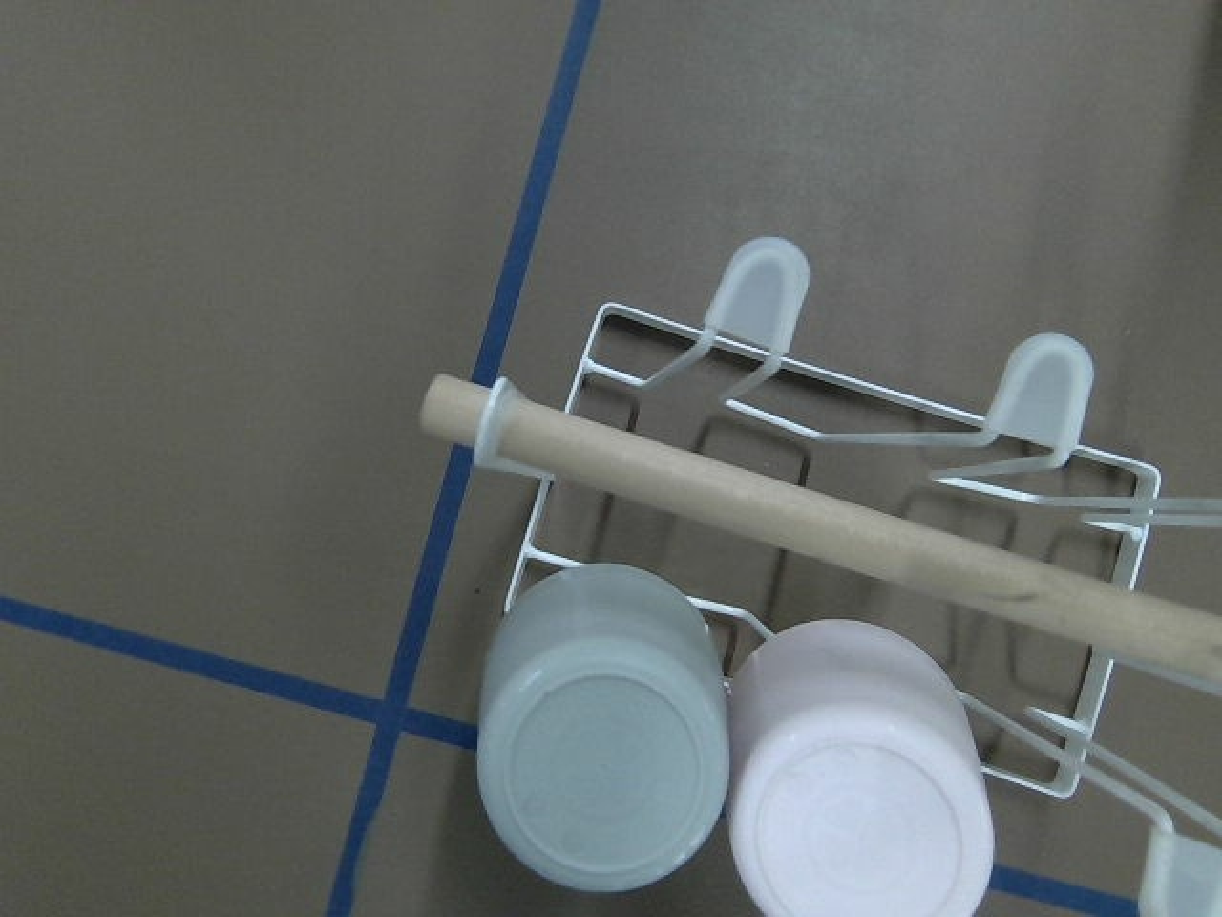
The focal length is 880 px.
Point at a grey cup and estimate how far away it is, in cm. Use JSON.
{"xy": [602, 755], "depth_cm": 19.7}
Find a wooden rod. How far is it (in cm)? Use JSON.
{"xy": [802, 518], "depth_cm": 18.5}
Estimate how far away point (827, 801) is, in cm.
19.5
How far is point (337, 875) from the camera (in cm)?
35.2
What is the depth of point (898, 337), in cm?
35.9
